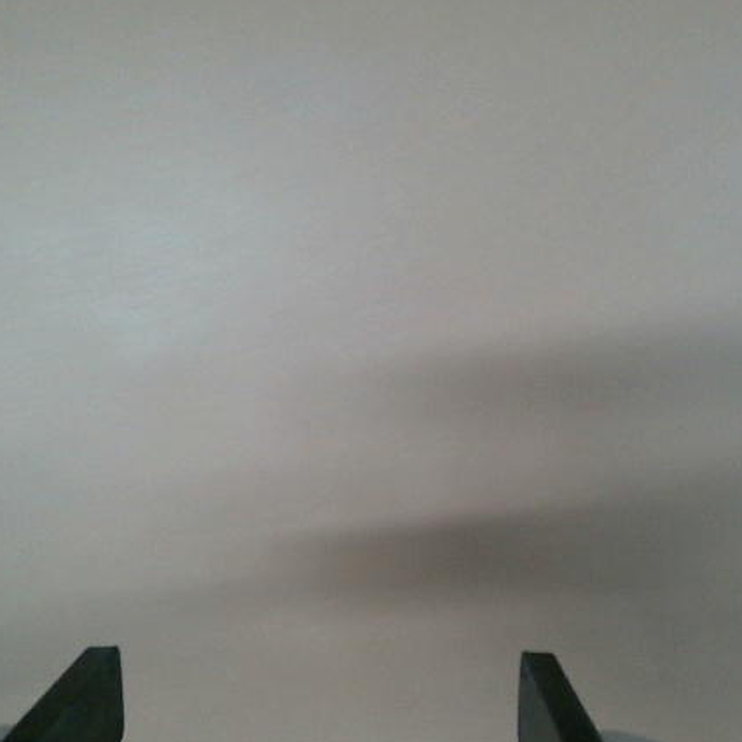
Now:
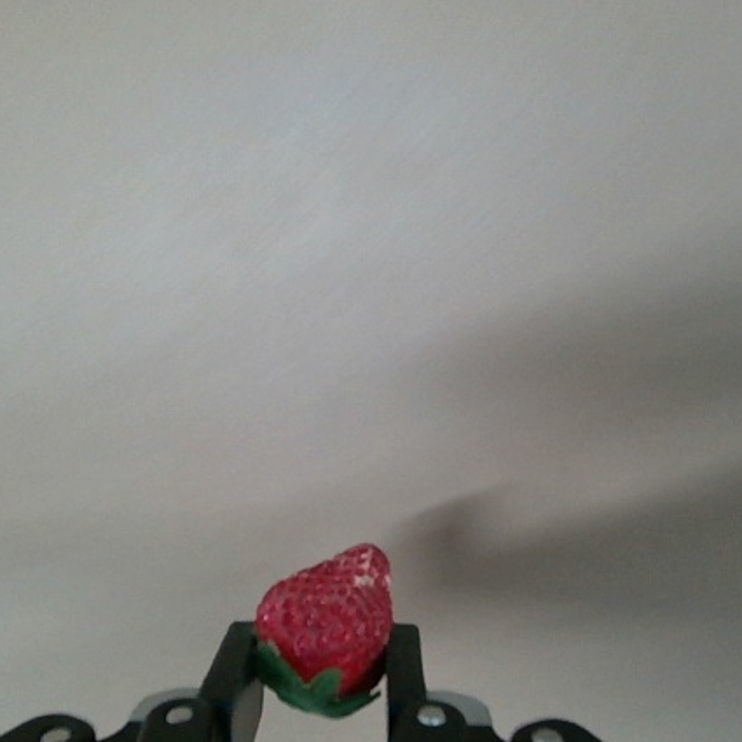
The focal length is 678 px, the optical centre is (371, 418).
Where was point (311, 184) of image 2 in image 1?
[94, 513]
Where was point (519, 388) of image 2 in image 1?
[210, 672]
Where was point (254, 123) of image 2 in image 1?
[61, 464]
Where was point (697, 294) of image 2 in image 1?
[326, 641]
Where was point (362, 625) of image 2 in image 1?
out of view
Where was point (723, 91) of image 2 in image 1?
[357, 532]
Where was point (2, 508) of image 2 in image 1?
out of view
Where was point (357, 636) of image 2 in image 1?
out of view
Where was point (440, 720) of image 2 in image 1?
on the gripper
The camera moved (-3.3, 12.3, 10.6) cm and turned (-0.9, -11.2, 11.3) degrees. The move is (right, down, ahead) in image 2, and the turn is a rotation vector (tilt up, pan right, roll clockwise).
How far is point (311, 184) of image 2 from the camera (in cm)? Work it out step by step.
Same point in image 1: (94, 513)
Lens distortion: small
Corrected for the turn = (94, 513) rotated by (0.9, 11.2, -11.3) degrees = (260, 534)
Shift in y = 534 - 184 = 350 px
Pixels from centre = 534 - 418 = 116 px
Depth = (focal length × move down - pixels from centre × move ahead) / shift = (678 × 12.3 - 116 × 10.6) / 350 = (8339.4 - 1229.6) / 350 = 7109.8 / 350 = 20.3 cm
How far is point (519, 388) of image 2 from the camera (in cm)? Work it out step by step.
Same point in image 1: (210, 672)
Lens distortion: small
Corrected for the turn = (210, 672) rotated by (0.9, 11.2, -11.3) degrees = (395, 668)
Shift in y = 668 - 388 = 280 px
Pixels from centre = 668 - 418 = 250 px
Depth = (focal length × move down - pixels from centre × move ahead) / shift = (678 × 12.3 - 250 × 10.6) / 280 = (8339.4 - 2650) / 280 = 5689.4 / 280 = 20.3 cm
